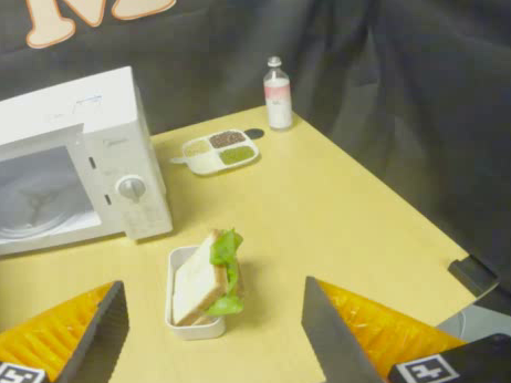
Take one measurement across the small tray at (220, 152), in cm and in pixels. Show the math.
Actual size ≈ 17.2 cm
Opposite edges: (181, 162), (255, 142)
Size in pixels = √((255 − 181)² + (162 − 142)²) = 77 px
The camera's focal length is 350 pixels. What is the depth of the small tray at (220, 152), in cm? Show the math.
Distance = focal length × actual size ÷ size in pixels = 350 × 17.2 ÷ 77 = 78.2 cm
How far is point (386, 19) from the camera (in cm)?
88.7
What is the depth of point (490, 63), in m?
0.615
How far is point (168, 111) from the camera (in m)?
0.909
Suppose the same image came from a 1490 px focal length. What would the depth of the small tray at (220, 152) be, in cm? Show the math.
Distance = focal length × actual size ÷ size in pixels = 1490 × 17.2 ÷ 77 = 332.8 cm
